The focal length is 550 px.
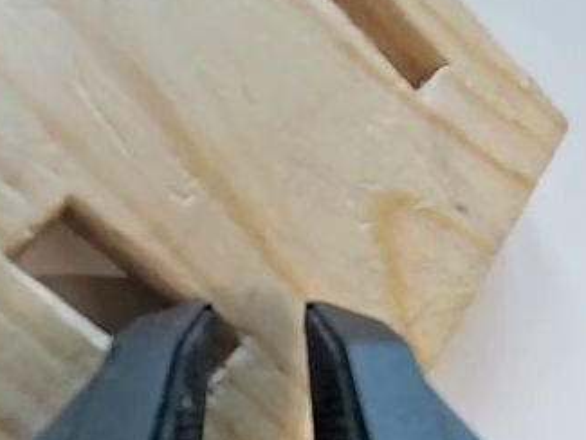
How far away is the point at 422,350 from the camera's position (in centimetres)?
11.4

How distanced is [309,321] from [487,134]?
6.8cm

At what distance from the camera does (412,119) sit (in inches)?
5.07

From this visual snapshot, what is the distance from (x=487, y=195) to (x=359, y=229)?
0.04 metres

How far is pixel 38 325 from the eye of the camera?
0.08 meters

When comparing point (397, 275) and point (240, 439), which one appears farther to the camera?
point (397, 275)

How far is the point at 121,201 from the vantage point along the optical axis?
9.7 centimetres

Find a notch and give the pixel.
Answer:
(91, 267)

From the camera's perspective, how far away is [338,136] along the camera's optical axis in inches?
4.72

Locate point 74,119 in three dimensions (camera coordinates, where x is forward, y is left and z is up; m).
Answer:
(0.097, 0.039, 0.018)

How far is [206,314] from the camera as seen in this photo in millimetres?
92

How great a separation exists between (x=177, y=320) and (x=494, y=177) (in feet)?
0.28

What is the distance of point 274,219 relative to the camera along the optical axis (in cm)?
10.9

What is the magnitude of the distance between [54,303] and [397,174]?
7.6 cm

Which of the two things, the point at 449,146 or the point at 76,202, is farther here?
the point at 449,146

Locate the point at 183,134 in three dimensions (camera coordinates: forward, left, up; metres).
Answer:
(0.105, 0.021, 0.016)

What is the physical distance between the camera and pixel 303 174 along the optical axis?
11.4 centimetres
